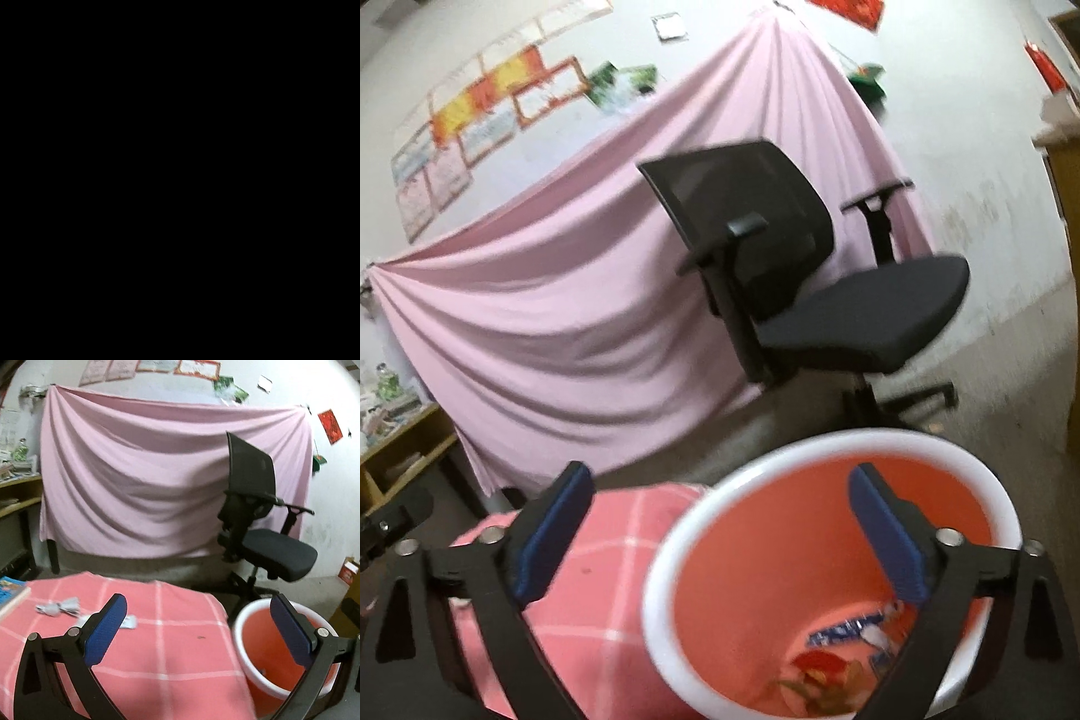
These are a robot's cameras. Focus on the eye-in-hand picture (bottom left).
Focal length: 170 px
Which of the orange bin seen at (262, 648) and the pink checked tablecloth seen at (168, 659) is the camera farther from? Use a full sentence.
Answer: Between the orange bin seen at (262, 648) and the pink checked tablecloth seen at (168, 659), the object deeper in the scene is the orange bin.
the spot at (150, 555) or the spot at (158, 438) nearer to camera
Use a full sentence.
Answer: Comparing the spot at (150, 555) and the spot at (158, 438), the smaller distance from the camera belongs to the spot at (158, 438).
How far away does the spot at (241, 417) sit from the point where this was shot? A rough figure will do. Use a full sentence.
Answer: Judging by eye, the spot at (241, 417) is 81 cm from the camera.
What's the camera depth reading for the spot at (216, 448)? A rough figure will do. Use a full sentence.
Answer: In camera coordinates, the spot at (216, 448) has a depth of 88 cm.
